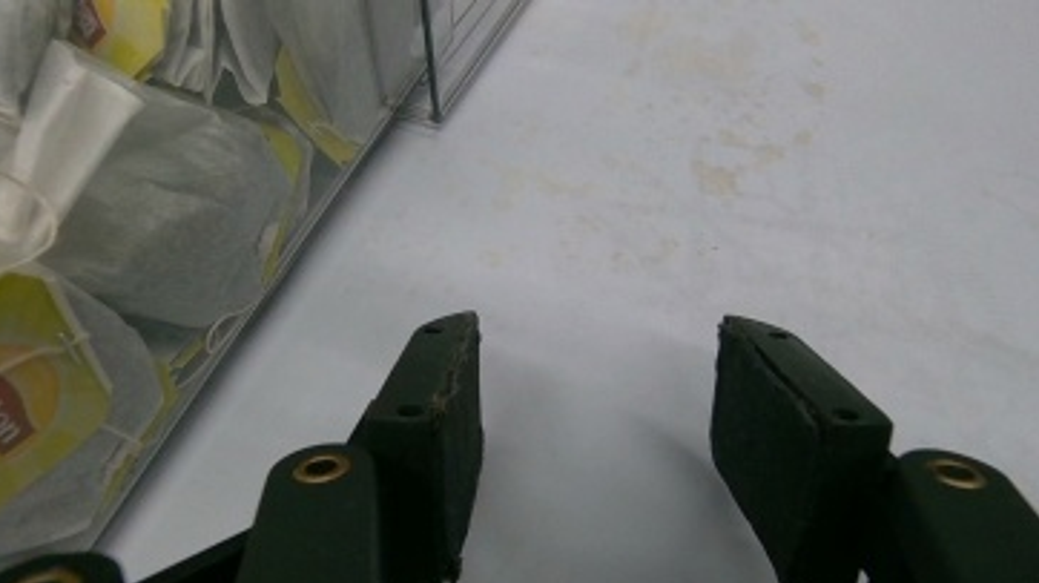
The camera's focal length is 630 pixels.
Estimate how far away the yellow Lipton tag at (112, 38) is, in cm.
8.2
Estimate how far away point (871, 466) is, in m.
0.07
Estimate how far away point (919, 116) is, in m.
0.17
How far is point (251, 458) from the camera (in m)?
0.10
